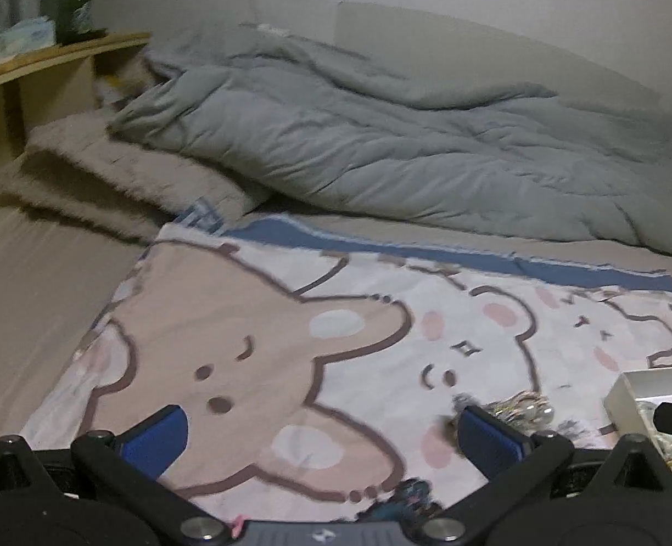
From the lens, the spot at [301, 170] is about 0.664 meters away.
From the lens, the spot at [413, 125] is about 0.833 meters away.
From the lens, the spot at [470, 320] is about 0.493 meters away.
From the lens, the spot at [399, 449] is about 0.336 meters away.
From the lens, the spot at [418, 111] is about 0.902 meters away.
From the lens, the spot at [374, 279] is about 0.539 meters away.
